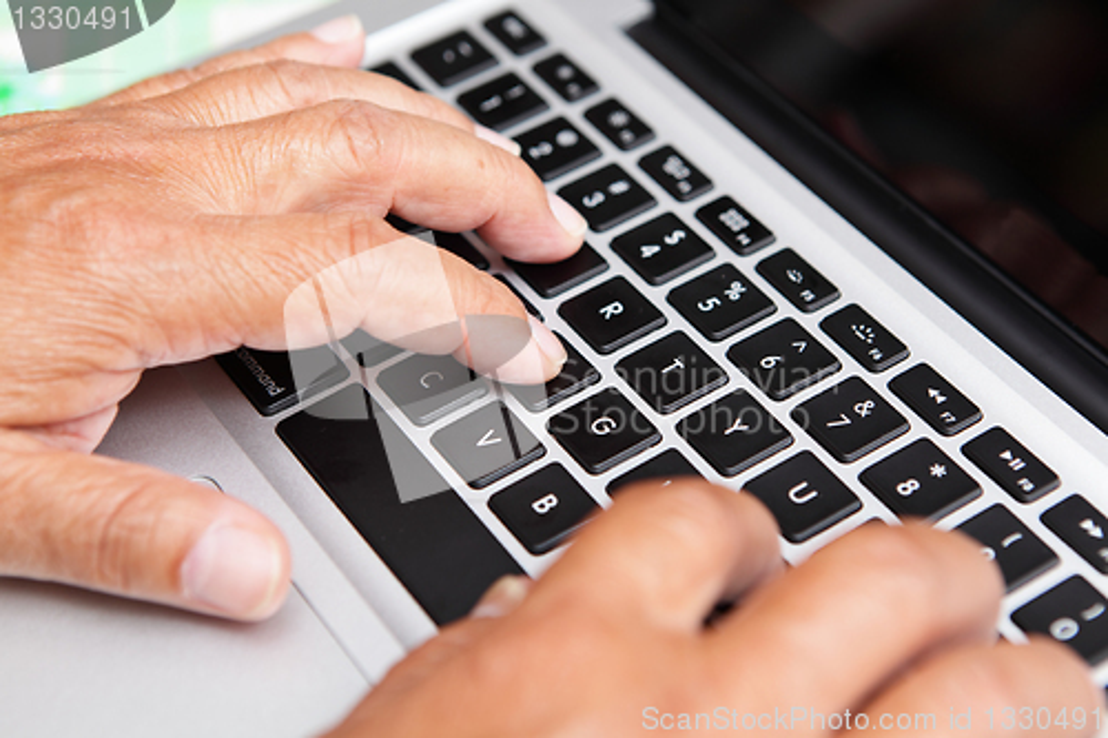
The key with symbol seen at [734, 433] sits 11.1 in from the camera.
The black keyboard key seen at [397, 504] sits 10.9 in from the camera.
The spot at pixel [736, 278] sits 12.0 in from the camera.
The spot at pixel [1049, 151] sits 11.3 in from the camera.
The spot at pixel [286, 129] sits 12.1 in from the camera.
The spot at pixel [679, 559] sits 8.9 in from the camera.
